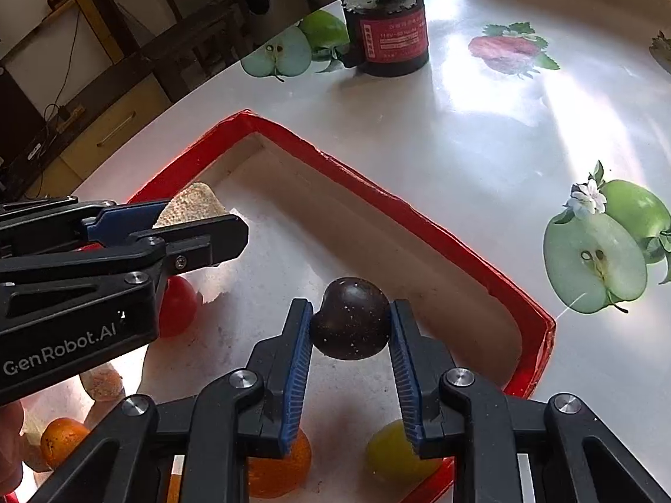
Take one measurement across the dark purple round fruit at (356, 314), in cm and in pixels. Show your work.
True size ≈ 2.8 cm
Opposite edges: (336, 358), (372, 283)
Size in the image = √((372 − 336)² + (358 − 283)²) = 83 px
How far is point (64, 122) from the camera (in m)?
1.322
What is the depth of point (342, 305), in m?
0.112
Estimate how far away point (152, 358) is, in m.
0.160
